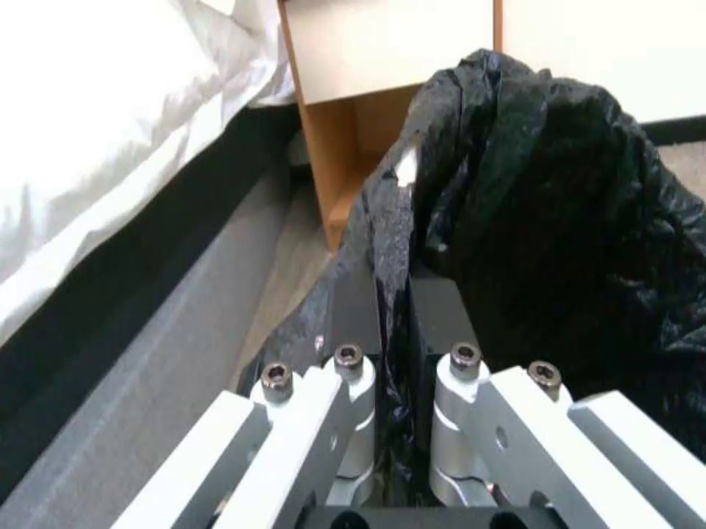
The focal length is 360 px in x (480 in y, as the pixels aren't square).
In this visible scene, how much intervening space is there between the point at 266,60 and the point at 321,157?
23.4cm

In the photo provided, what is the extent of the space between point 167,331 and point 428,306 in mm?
515

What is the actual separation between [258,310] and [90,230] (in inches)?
17.13

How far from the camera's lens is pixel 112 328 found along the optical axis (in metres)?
0.45

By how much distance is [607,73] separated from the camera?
2.809 feet

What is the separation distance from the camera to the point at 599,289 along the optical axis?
0.21 meters

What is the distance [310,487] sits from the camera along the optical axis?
7.0 centimetres

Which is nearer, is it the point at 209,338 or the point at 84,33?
the point at 84,33

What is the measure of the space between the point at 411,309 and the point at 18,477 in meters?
0.46

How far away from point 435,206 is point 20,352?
1.362ft

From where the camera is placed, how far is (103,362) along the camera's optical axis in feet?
1.44

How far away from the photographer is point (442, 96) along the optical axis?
150 millimetres

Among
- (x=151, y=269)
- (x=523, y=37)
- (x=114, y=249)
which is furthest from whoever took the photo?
(x=523, y=37)

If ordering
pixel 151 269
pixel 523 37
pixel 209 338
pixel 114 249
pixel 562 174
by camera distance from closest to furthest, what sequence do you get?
pixel 562 174 → pixel 114 249 → pixel 151 269 → pixel 209 338 → pixel 523 37

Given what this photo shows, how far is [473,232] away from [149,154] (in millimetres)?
411

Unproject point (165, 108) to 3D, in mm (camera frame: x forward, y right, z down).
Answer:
(447, -238, -149)

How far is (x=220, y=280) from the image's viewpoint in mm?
659

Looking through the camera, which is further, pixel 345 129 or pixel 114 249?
pixel 345 129

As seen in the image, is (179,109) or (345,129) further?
(345,129)

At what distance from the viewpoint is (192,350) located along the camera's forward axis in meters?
0.57

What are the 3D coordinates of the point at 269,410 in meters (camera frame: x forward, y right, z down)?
(0.087, -0.021, 0.026)

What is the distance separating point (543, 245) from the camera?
0.668ft

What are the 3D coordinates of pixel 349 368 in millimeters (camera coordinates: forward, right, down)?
(89, -1, 19)
